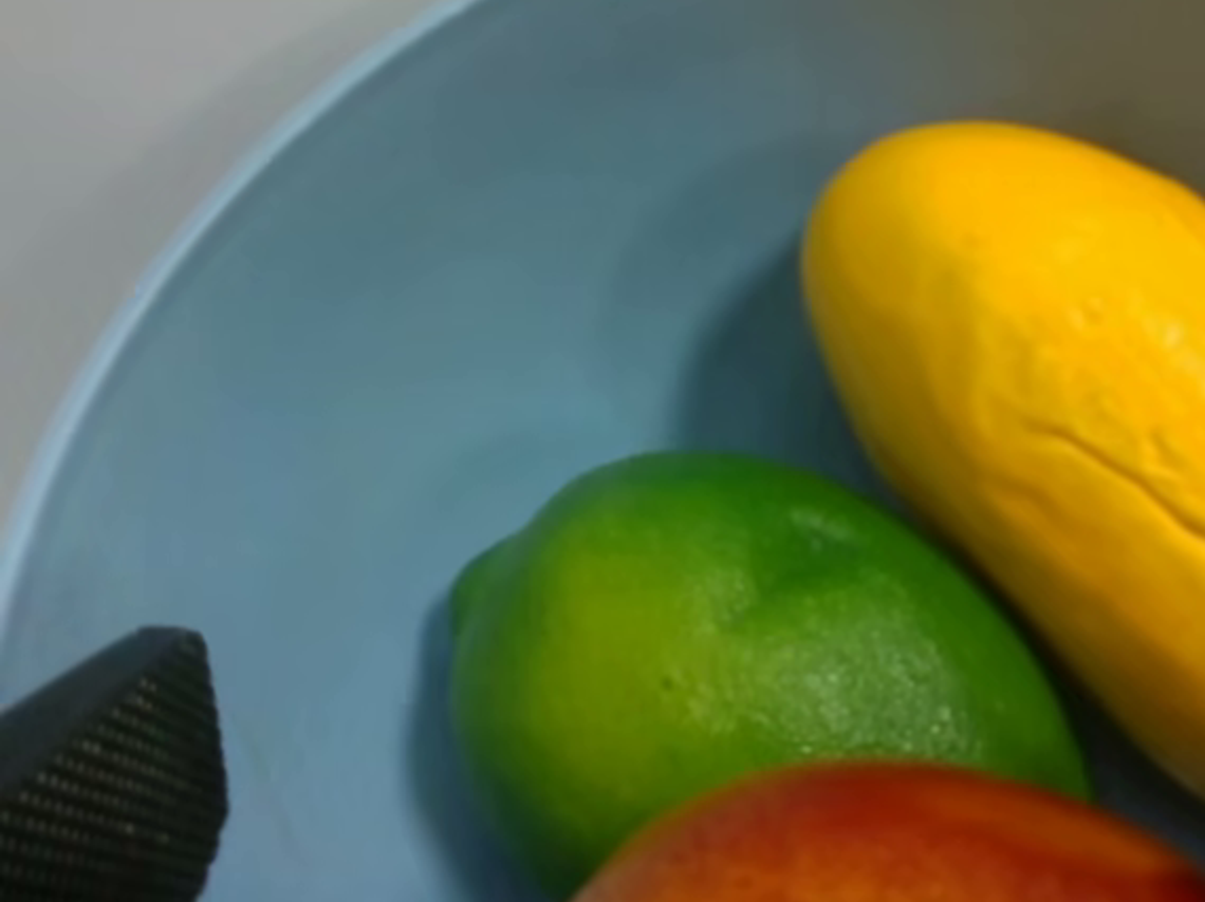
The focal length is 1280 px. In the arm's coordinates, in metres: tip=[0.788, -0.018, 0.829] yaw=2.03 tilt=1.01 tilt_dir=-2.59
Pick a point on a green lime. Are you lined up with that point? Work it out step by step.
Green lime: at (743, 630)
Where the gripper would land if it went straight down: (747, 789)
Error right in the picture ≈ 0.001 m
Error up in the picture ≈ 0.017 m
Picture right, in the arm's axes = (cos(yaw), sin(yaw)) = (cos(2.03), sin(2.03)) = (-0.443, 0.896)
Picture up, in the arm's axes = (-sin(yaw), cos(yaw)) = (-0.896, -0.443)
Move = error right · picture right + error up · picture up = 0.001 · (-0.443, 0.896) + 0.017 · (-0.896, -0.443) = (-0.016, -0.007) m
Goal = tip + move = (0.788, -0.018) + (-0.016, -0.007) = (0.772, -0.025) m
Distance to move = √((-0.016)² + (-0.007)²) = 0.017 m
Lined up (within 0.02 m)? 0.017 < 0.02, so yes
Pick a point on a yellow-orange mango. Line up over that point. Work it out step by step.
Yellow-orange mango: at (1077, 421)
Where the gripper would land if it went straight down: (747, 789)
Error right in the picture ≈ 0.042 m
Error up in the picture ≈ 0.040 m
Picture right, in the arm's axes = (cos(yaw), sin(yaw)) = (cos(2.03), sin(2.03)) = (-0.443, 0.896)
Picture up, in the arm's axes = (-sin(yaw), cos(yaw)) = (-0.896, -0.443)
Move = error right · picture right + error up · picture up = 0.042 · (-0.443, 0.896) + 0.040 · (-0.896, -0.443) = (-0.054, 0.020) m
Goal = tip + move = (0.788, -0.018) + (-0.054, 0.020) = (0.734, 0.002) m
Distance to move = √((-0.054)² + 0.020²) = 0.058 m
Lined up to begin with (within 0.02 m)? 0.058 ≥ 0.02, so no
